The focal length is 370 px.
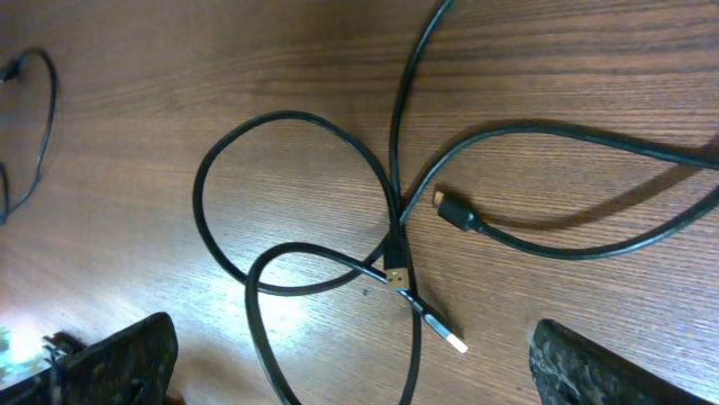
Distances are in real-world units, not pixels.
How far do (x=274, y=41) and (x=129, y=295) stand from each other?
1.141 ft

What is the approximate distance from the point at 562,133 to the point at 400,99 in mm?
96

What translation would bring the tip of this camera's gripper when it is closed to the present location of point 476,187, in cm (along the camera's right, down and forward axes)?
(7.1, -4.3, 12.0)

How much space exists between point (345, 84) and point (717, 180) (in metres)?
0.208

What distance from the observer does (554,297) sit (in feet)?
0.643

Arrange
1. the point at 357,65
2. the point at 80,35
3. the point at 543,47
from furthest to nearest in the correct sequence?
the point at 80,35 > the point at 357,65 > the point at 543,47

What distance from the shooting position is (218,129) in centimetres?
33.3

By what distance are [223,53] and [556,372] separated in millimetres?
340

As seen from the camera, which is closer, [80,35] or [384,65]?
[384,65]

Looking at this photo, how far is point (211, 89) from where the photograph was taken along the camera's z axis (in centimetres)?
33.6

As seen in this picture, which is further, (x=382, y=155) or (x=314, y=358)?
(x=314, y=358)

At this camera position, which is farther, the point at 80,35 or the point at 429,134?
the point at 80,35

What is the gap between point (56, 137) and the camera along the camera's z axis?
0.523 m

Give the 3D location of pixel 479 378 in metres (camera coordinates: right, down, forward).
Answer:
(0.074, 0.107, 0.219)

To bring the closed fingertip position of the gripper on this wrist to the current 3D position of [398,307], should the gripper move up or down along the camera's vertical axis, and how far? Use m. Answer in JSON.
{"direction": "down", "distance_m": 0.036}

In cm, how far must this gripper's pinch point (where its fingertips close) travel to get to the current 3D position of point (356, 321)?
17.7

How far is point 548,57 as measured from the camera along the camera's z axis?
19.2cm

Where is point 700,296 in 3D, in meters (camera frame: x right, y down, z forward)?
(0.157, 0.043, 0.165)

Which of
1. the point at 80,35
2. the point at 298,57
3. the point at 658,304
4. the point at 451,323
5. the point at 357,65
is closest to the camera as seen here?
the point at 658,304

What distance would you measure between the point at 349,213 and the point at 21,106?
648 mm

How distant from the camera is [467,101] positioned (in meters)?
0.215

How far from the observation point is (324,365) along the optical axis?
282mm

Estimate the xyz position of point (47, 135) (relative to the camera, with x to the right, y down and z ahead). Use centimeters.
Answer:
(-45.8, -9.8, 53.6)

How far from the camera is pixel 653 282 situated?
0.568 ft

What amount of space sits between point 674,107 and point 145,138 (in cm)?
44.5

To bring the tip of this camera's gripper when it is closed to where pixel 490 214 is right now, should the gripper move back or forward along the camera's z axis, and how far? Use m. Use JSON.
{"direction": "forward", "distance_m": 0.117}

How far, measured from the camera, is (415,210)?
0.775 ft
